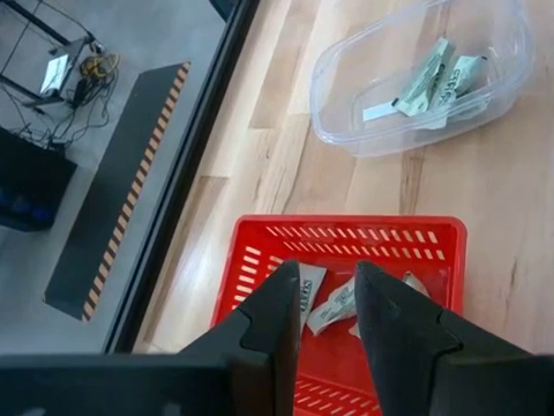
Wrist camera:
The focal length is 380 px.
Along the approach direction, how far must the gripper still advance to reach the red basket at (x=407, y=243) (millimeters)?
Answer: 107 mm
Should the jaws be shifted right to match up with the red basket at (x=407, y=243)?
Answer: Yes
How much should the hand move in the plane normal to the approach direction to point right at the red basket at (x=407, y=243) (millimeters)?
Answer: Right 57 mm, down 38 mm
